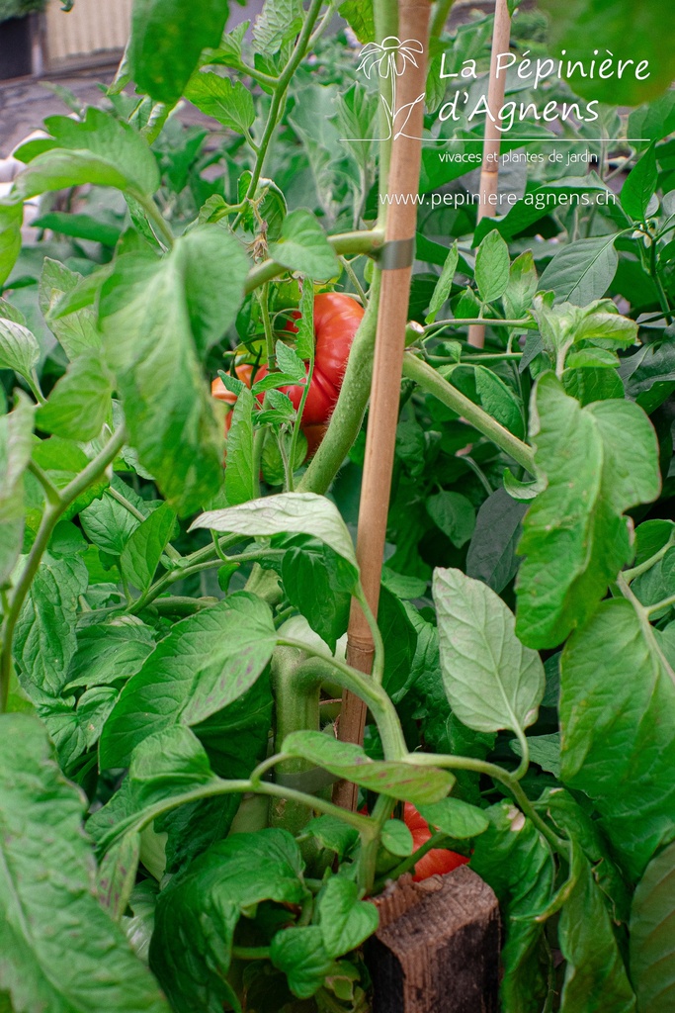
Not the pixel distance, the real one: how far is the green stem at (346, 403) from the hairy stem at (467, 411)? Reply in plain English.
The real-world distance between the green stem at (346, 403) and the hairy stem at (467, 411) is approximately 0.059 metres.
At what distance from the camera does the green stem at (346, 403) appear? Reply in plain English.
From the lens, the green stem at (346, 403) is about 0.505 metres away.
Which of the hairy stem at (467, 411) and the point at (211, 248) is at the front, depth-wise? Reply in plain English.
Of the hairy stem at (467, 411) and the point at (211, 248), the shallower in depth is the point at (211, 248).
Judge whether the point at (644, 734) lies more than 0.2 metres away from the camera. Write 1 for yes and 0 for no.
1
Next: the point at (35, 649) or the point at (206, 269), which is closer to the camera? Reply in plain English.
Out of the point at (35, 649) and the point at (206, 269), closest to the camera is the point at (206, 269).
